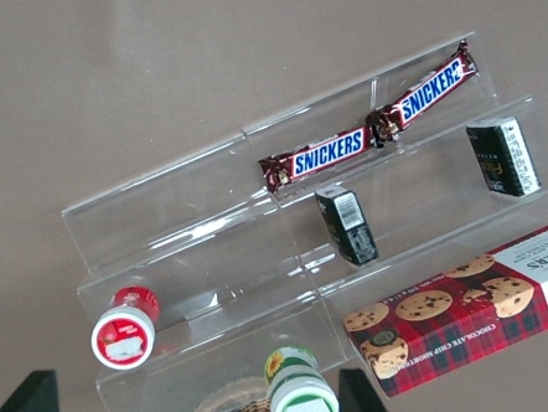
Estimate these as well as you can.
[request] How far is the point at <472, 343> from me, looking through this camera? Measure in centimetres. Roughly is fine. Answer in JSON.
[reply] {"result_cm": 38}
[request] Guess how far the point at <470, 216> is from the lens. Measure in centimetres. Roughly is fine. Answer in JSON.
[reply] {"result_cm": 60}
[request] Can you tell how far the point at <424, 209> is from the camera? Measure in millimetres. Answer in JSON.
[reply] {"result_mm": 607}
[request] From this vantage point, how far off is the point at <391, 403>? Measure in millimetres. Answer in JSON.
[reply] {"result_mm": 658}
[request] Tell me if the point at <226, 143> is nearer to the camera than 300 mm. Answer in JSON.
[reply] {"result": false}
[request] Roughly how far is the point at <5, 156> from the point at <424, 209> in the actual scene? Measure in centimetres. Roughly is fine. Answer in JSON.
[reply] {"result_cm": 49}
